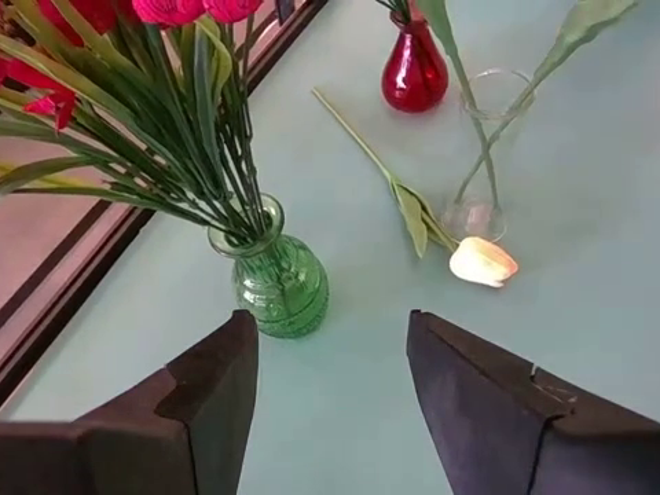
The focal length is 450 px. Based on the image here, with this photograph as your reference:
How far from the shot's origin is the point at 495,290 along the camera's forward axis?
0.369m

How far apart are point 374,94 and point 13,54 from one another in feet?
1.414

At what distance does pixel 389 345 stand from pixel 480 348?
0.280 metres

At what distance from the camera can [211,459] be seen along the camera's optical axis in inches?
2.60

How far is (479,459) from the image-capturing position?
0.076 metres

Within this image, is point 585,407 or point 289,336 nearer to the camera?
point 585,407

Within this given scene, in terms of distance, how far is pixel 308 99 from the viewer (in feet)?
1.729

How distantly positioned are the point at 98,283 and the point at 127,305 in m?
0.048

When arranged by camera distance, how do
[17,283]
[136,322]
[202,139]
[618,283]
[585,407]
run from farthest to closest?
1. [17,283]
2. [136,322]
3. [618,283]
4. [202,139]
5. [585,407]

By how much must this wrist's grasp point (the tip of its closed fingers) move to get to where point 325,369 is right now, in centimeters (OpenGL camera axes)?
(-0.6, -7.7, -24.7)

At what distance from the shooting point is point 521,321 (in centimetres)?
35.3

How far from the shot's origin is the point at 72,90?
0.142m

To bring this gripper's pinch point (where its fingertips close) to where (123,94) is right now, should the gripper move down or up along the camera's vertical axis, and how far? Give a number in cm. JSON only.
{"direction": "up", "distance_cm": 7.4}

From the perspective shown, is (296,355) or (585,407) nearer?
(585,407)

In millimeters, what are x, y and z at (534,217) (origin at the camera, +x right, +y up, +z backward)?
(175, 25, -398)

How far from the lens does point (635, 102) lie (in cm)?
44.5

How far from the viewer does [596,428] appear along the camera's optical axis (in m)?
0.058

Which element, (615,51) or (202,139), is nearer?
(202,139)

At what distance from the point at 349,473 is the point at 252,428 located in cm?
8.1

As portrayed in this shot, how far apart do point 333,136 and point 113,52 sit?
1.181ft

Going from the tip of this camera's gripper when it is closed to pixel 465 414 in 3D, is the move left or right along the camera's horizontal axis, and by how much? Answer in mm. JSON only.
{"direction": "right", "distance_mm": 22}

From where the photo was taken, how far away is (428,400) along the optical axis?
9.5 centimetres

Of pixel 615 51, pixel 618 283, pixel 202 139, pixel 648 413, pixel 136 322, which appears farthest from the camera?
pixel 615 51

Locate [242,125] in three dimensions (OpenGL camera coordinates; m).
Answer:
(-0.044, 0.061, -0.222)

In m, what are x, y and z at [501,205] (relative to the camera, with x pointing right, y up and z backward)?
(0.152, 0.037, -0.410)

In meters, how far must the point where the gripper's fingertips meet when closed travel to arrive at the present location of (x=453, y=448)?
0.037

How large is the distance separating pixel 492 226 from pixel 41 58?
0.357m
